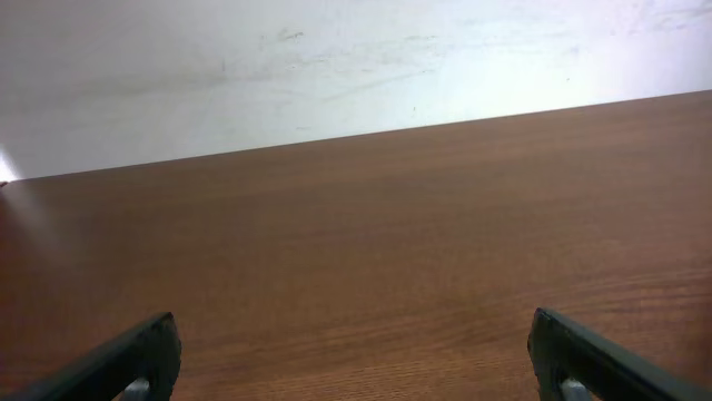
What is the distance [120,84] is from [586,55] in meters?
0.75

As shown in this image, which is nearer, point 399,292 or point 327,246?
point 399,292

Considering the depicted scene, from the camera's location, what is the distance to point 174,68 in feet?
1.79

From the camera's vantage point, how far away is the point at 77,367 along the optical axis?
0.07m

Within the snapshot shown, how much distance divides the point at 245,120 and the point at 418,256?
38.9cm

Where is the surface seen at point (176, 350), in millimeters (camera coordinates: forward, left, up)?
(94, 48, -39)

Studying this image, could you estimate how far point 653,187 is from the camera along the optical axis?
1.374 ft

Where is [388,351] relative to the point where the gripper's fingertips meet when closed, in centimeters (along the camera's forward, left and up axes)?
(18.2, -2.5, -8.2)

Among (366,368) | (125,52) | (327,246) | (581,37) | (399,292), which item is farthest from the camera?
(581,37)

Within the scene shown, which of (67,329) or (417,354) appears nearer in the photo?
(417,354)

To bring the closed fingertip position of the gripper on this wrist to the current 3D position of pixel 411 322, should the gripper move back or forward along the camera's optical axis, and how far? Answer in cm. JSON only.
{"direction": "forward", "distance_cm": 20.3}

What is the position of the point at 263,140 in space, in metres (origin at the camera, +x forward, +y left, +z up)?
(0.619, 0.161, 0.103)

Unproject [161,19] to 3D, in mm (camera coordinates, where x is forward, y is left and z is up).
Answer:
(509, 278, 258)

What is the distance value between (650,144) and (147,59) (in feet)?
2.42

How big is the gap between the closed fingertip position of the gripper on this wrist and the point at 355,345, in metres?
0.20

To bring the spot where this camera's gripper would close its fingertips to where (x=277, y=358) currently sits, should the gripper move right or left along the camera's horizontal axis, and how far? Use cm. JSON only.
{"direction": "left", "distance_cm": 6.2}

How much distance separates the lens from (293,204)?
0.47 metres

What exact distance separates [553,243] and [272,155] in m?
0.43

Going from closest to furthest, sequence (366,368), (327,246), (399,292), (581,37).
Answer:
(366,368)
(399,292)
(327,246)
(581,37)

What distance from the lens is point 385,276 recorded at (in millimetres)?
343

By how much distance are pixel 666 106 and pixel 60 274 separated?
2.978 feet

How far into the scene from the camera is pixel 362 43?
0.55 metres

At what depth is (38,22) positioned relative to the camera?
498 mm

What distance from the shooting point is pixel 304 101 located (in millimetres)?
590

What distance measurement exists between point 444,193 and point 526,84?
0.30 meters

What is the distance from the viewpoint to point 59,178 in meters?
0.60

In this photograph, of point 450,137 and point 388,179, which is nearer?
point 388,179
